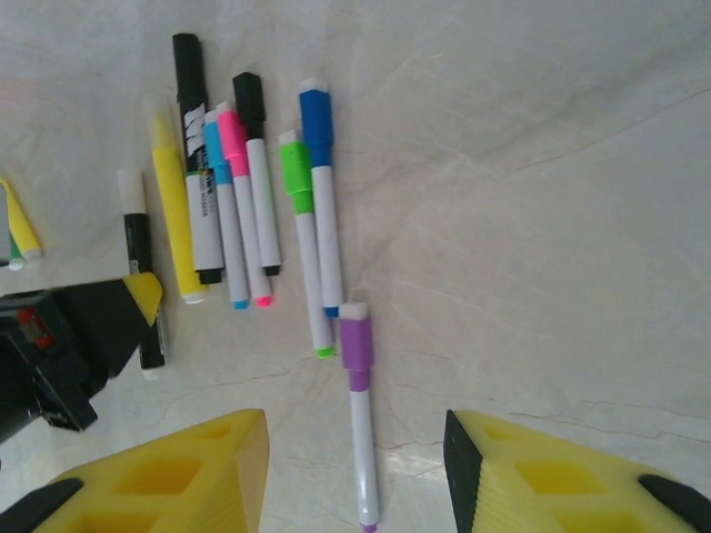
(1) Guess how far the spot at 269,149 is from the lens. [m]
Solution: 0.235 m
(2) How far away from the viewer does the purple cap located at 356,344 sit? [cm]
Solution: 20.5 cm
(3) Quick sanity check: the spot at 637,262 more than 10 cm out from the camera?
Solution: Yes
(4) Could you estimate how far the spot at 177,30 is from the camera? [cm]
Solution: 26.9 cm
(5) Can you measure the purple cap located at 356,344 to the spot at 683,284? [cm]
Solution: 12.7 cm
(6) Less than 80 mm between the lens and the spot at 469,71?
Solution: No
